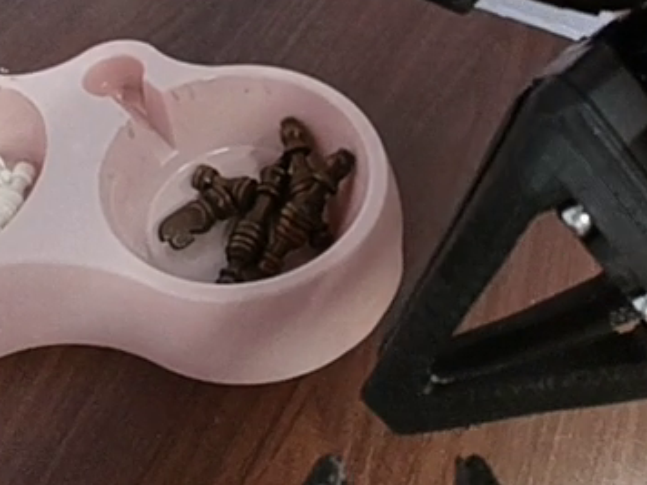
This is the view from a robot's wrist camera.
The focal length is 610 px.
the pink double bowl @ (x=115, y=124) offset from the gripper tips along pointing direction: 0.190 meters
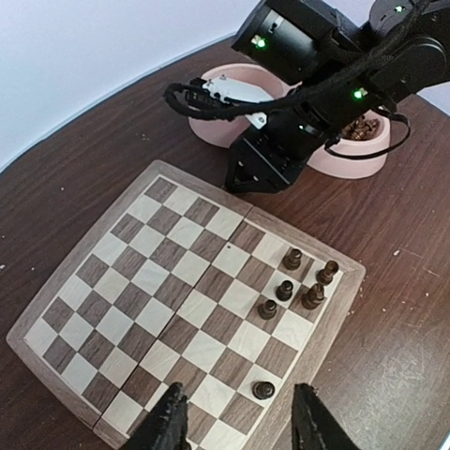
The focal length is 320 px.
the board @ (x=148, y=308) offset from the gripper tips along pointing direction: 0.174 meters
